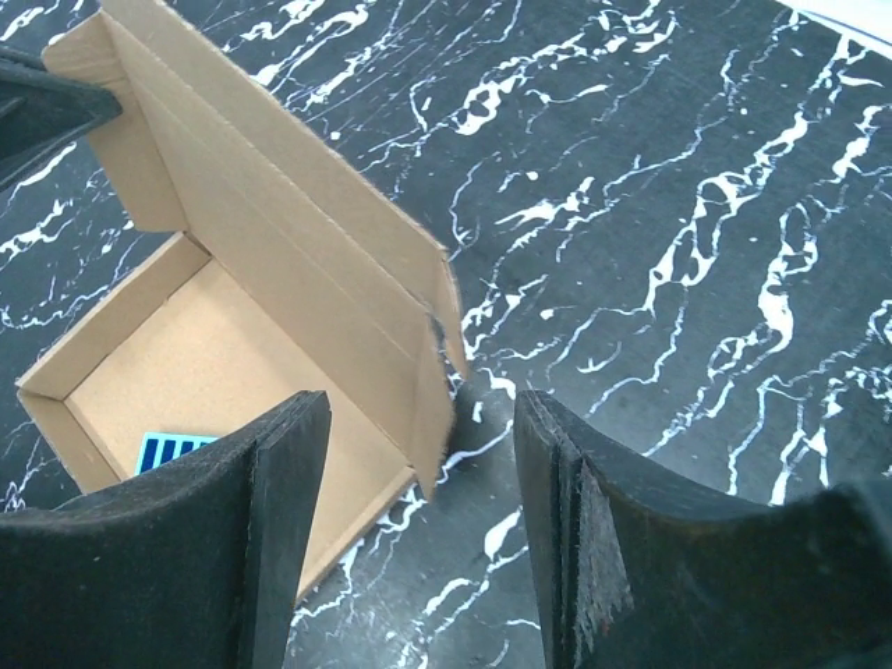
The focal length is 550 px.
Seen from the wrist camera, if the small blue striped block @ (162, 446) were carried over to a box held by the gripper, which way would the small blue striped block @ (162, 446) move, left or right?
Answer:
right
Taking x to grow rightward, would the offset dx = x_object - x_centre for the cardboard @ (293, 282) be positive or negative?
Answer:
negative
